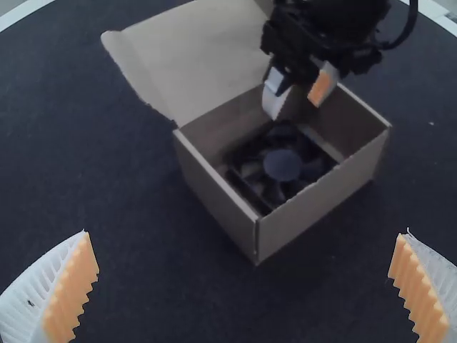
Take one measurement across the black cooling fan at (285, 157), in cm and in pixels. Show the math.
Physical size ≈ 9.7 cm
Endpoints: (239, 190), (311, 140)
Apparent size = sqrt((311 - 239)^2 + (190 - 140)^2) = 88 px
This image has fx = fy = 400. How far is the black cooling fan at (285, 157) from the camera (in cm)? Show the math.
Distance = focal length * physical size / apparent size = 400 * 9.7 / 88 = 44.1 cm
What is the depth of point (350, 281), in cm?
36.3
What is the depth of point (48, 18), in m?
0.696
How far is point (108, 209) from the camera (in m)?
0.419
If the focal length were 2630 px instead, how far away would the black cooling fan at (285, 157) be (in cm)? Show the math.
Distance = focal length * physical size / apparent size = 2630 * 9.7 / 88 = 289.9 cm
